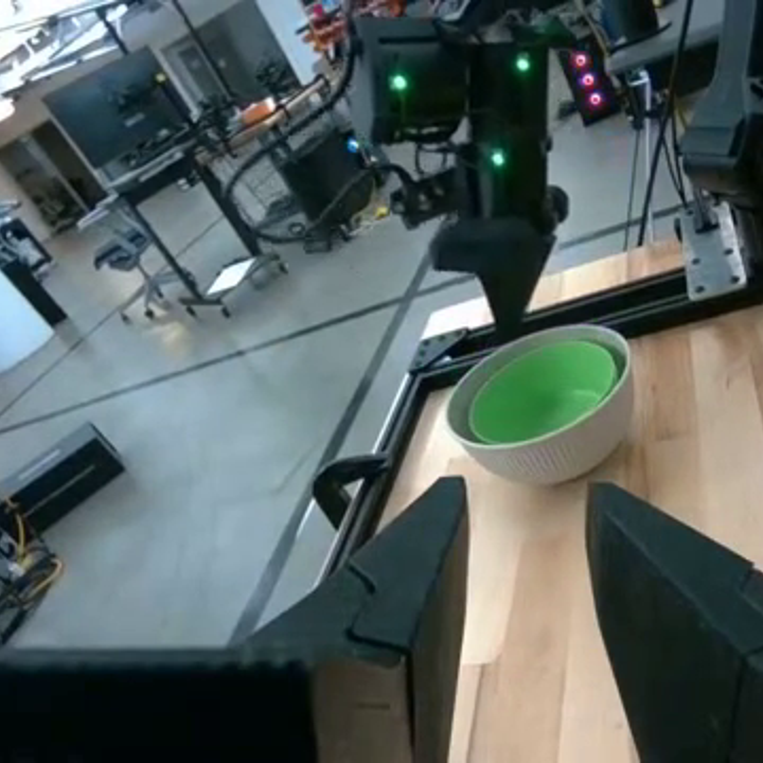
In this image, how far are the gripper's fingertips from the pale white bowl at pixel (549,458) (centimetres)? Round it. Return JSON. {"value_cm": 37}
